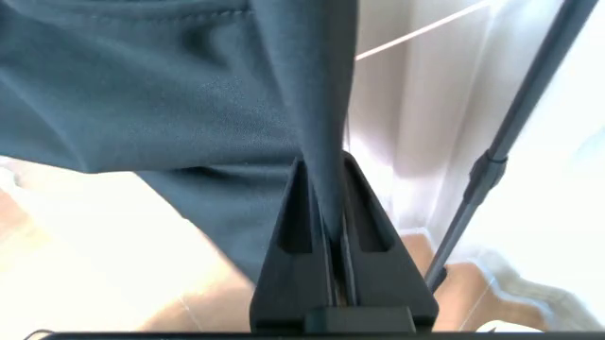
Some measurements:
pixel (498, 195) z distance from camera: 81.3 cm
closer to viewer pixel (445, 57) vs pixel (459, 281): pixel (445, 57)
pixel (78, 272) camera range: 130.8 cm
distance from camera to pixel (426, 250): 122.3 cm
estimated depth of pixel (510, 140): 35.5 cm
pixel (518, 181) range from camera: 76.4 cm
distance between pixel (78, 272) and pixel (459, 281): 156.9 cm
